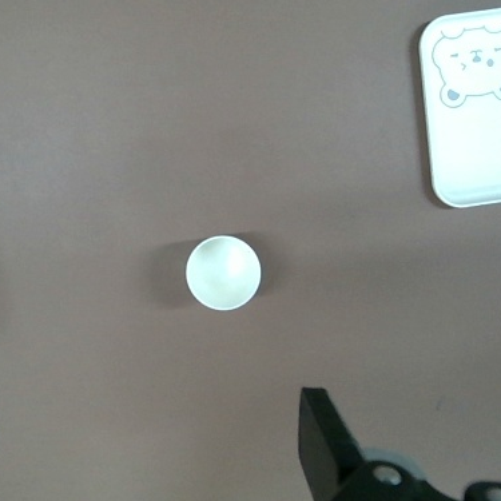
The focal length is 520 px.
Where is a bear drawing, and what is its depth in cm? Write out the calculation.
Position in the image: (476, 60)
Edge pixels: (473, 28), (481, 95)
Size in pixels = √((481 - 473)² + (95 - 28)²) = 67 px
Actual size ≈ 7.8 cm
Distance = focal length × actual size / size in pixels = 520 × 7.8 / 67 = 60.5 cm
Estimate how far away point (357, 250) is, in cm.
61.7
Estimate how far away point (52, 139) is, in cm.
60.4
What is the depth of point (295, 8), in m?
0.594
